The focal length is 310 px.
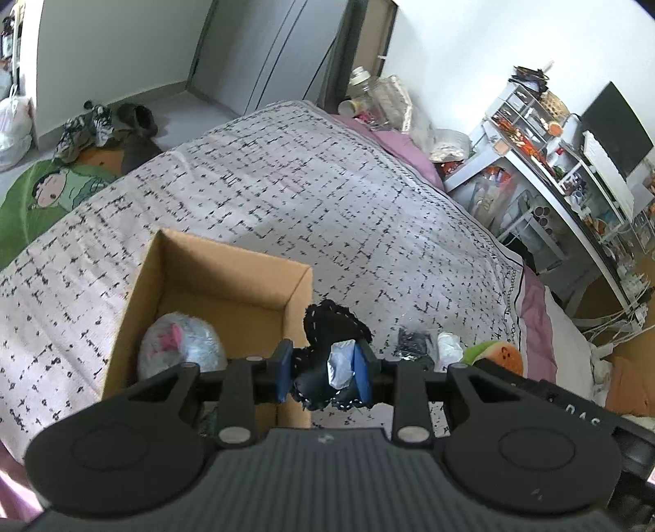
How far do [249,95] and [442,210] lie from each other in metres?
1.13

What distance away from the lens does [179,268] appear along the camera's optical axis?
0.28 m

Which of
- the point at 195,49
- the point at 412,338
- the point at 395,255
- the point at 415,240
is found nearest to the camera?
the point at 412,338

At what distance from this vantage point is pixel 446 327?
0.44 meters

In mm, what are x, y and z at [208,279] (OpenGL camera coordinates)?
(-118, -6, -294)

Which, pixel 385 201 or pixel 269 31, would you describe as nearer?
pixel 385 201

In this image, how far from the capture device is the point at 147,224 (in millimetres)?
336

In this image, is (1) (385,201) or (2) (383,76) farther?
(2) (383,76)

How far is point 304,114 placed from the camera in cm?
65.7

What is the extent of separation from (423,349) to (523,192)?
105.5 cm

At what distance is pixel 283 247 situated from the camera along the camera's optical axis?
0.41m

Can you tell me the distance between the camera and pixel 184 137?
44.39 inches

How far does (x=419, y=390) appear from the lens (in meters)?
0.08

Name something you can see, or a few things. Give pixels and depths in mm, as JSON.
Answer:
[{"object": "white tag", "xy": [334, 356], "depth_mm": 135}, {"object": "open brown cardboard box", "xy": [229, 262], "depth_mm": 277}]

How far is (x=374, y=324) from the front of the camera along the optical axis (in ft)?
1.29

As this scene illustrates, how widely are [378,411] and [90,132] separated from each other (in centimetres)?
132.8

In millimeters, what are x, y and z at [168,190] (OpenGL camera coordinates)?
(-217, 115, -375)

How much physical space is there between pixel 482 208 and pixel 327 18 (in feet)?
3.23
